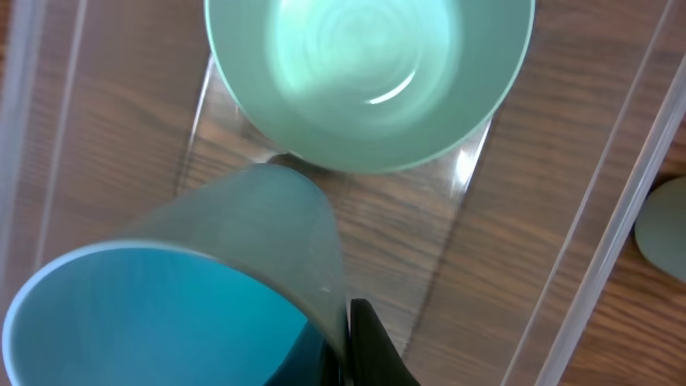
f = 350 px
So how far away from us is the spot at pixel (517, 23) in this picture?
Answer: ~13.0 centimeters
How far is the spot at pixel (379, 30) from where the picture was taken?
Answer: ~16.7 centimeters
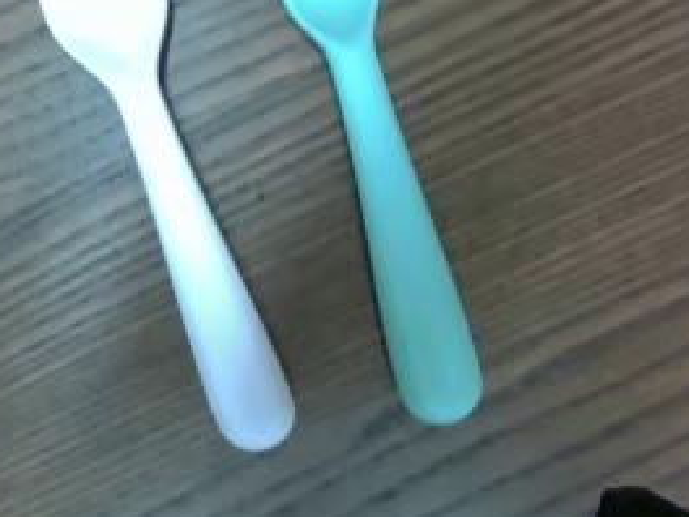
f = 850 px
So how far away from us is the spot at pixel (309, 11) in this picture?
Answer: ~21.8 centimeters
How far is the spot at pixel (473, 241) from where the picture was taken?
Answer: ~23.9 centimeters
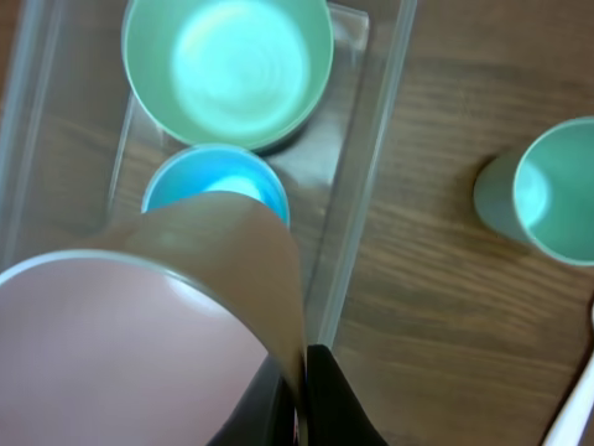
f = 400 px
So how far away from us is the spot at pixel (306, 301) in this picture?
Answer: ~29.4 centimeters
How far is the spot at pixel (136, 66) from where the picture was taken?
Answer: ~23.3 centimeters
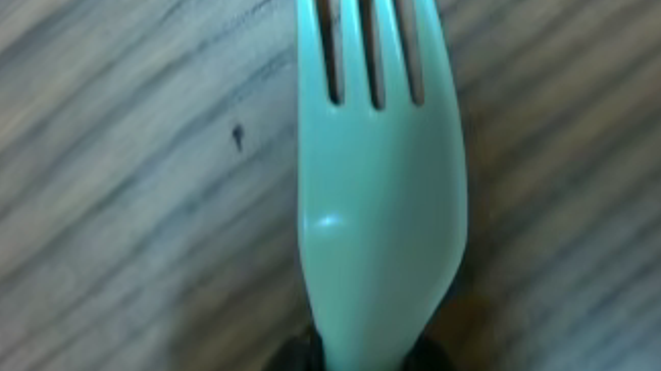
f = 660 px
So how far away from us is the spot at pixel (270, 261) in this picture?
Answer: ~10.4 centimeters
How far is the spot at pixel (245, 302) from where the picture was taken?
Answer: ~10.5 centimeters
